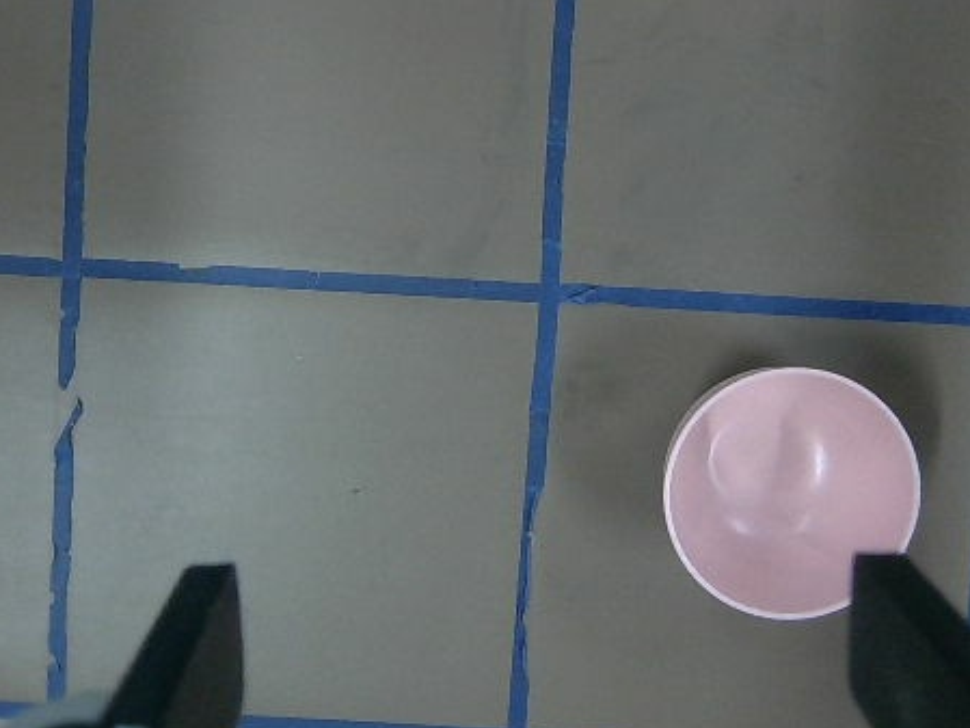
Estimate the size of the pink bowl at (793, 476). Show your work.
Physical size ~ 12.1 cm
Edge pixels: (664, 493), (919, 493)
Size in pixels = 919 - 664 = 255 px
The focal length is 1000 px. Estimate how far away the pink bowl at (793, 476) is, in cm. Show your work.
Depth = focal length * physical size / size in pixels = 1000 * 12.1 / 255 = 47.5 cm
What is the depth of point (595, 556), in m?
0.522
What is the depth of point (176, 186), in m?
0.510
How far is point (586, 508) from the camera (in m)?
0.520
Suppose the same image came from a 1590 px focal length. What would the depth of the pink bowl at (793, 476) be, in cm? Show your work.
Depth = focal length * physical size / size in pixels = 1590 * 12.1 / 255 = 75.4 cm
